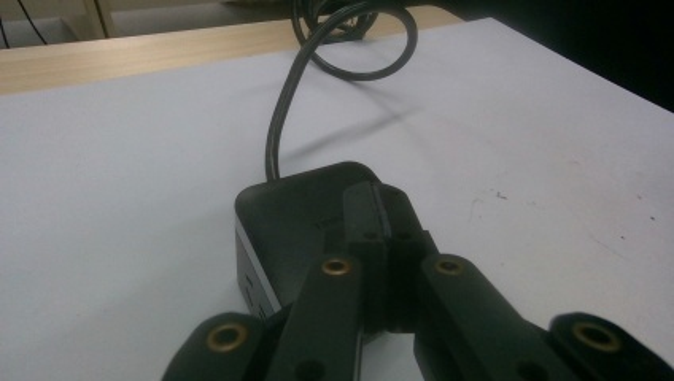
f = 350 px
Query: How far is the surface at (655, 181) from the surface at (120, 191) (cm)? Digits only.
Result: 40.5
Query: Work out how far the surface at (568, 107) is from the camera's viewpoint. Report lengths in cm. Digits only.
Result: 35.6
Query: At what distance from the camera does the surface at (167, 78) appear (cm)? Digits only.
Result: 25.3
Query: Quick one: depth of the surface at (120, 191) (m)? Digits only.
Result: 0.182
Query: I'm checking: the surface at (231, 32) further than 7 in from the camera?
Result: yep
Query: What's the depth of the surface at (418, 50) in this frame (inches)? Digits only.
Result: 14.8
